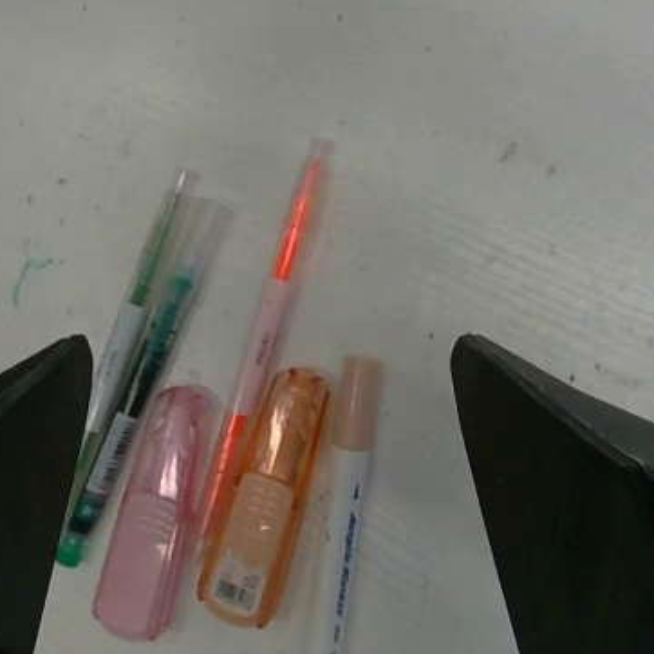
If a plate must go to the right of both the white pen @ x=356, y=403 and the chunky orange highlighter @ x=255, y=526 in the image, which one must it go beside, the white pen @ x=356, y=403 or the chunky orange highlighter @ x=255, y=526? the white pen
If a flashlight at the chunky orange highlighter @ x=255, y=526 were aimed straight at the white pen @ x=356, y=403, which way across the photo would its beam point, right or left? right
